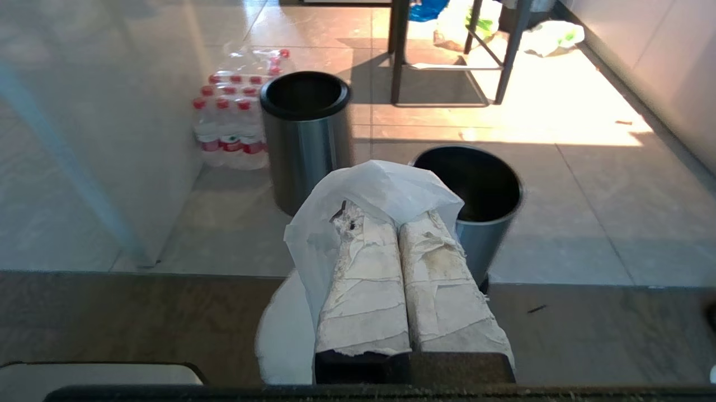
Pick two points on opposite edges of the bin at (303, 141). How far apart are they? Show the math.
Physical size ≈ 20.2 cm
Edge pixels: (267, 147), (351, 135)
Apparent size = √((351 - 267)² + (147 - 135)²) = 85 px
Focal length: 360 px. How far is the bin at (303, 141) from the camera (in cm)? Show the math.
Distance from the camera = focal length × physical size / apparent size = 360 × 20.2 / 85 = 85.6 cm
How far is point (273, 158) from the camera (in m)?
0.895
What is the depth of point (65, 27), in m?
0.609
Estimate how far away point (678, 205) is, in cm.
105.5
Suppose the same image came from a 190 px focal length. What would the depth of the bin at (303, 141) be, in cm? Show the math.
Distance from the camera = focal length × physical size / apparent size = 190 × 20.2 / 85 = 45.2 cm
